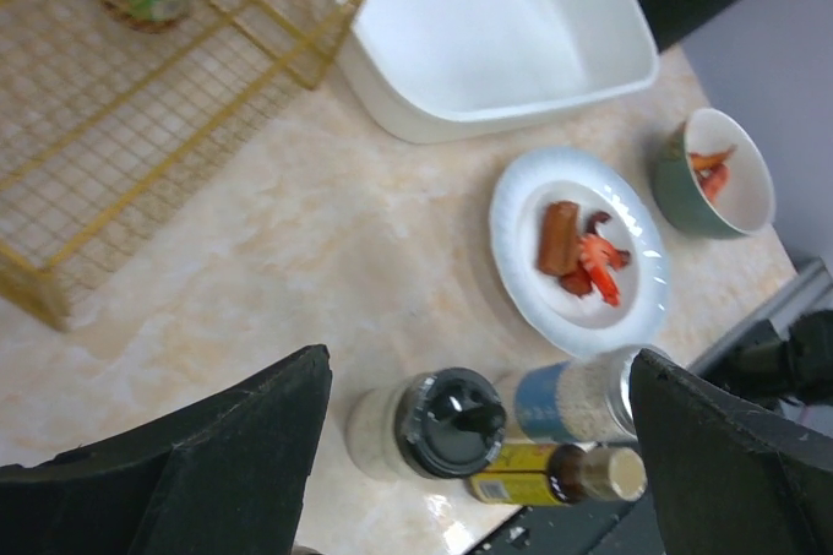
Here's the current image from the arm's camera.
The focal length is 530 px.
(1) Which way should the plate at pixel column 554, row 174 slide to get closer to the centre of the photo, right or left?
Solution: Left.
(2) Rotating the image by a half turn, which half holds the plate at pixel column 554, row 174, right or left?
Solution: Left.
